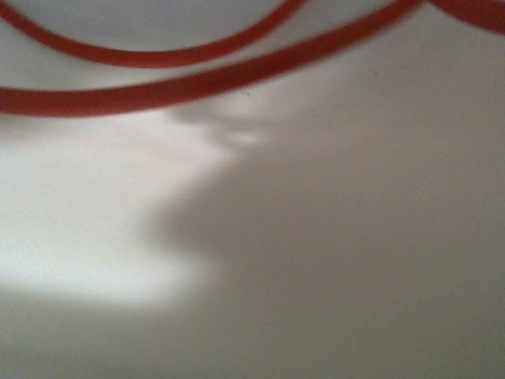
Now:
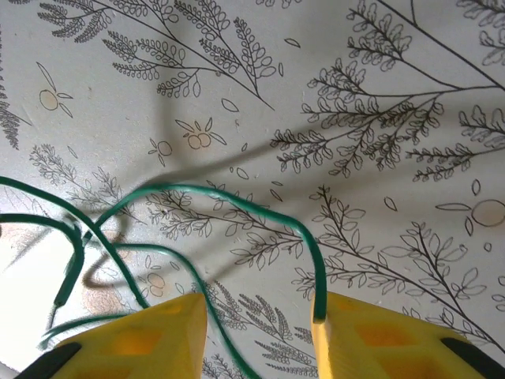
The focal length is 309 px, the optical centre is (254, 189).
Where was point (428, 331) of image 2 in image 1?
on the gripper
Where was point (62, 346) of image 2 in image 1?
on the gripper
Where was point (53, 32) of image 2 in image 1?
out of view
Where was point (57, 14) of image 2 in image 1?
out of view
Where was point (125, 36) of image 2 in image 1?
out of view
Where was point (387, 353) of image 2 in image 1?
on the gripper
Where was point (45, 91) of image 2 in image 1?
out of view
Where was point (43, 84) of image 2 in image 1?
out of view
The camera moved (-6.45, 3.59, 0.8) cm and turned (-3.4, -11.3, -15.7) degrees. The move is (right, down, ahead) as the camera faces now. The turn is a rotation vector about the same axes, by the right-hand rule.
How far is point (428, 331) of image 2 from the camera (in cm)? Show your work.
Match in image 1: it moves with the camera, so can't triangulate
Depth: about 6.6 cm
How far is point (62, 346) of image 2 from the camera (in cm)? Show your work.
Match in image 1: it moves with the camera, so can't triangulate
Depth: about 6.4 cm
